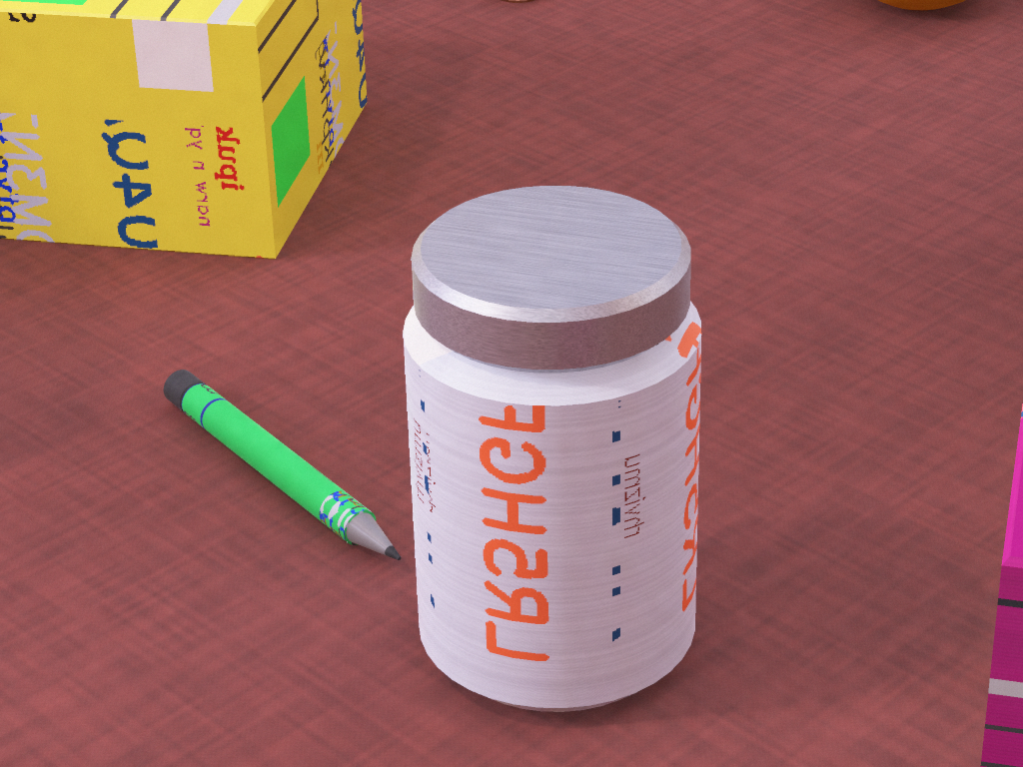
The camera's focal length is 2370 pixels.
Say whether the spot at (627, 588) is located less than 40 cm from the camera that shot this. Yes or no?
no
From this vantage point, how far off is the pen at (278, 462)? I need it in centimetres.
It's 60.3 cm away.
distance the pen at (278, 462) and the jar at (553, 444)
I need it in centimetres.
They're about 13.6 cm apart.
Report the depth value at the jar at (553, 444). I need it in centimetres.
About 48.5 cm from the camera.
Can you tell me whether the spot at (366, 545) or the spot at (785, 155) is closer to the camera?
Going with the spot at (366, 545).
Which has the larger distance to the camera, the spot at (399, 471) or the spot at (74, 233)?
The spot at (74, 233) is further away.
